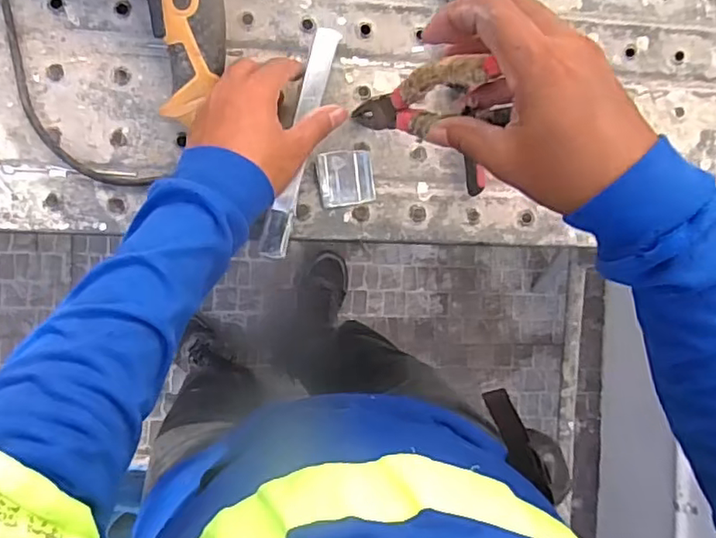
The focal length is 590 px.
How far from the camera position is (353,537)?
274mm

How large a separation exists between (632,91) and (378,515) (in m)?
0.470

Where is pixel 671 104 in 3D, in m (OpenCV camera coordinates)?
(0.290, -0.155, 0.570)

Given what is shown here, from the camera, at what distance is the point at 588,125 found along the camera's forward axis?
0.281 m

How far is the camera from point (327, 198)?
0.495 metres

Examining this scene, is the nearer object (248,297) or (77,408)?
(77,408)

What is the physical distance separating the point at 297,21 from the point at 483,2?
0.745 ft

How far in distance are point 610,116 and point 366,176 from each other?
0.249 metres

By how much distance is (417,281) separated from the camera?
1.510 meters

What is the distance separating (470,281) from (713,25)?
98.5cm

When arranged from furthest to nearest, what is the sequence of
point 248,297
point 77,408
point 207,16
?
1. point 248,297
2. point 207,16
3. point 77,408

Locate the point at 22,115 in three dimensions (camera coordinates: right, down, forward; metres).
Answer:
(-0.265, -0.120, 0.434)

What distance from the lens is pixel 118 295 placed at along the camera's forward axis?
0.308m

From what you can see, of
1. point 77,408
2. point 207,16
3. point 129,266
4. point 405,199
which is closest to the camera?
point 77,408

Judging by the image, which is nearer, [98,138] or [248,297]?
[98,138]

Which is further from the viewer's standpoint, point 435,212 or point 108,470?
point 435,212

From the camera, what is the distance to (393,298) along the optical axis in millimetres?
1512

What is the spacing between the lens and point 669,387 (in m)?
0.333

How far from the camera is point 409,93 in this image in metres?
0.396

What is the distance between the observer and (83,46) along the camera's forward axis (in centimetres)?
44.2

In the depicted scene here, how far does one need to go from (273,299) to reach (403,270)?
0.338 m

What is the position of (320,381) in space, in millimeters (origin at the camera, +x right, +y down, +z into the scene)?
(-99, 277, 1483)

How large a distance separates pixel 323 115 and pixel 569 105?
19.0 cm
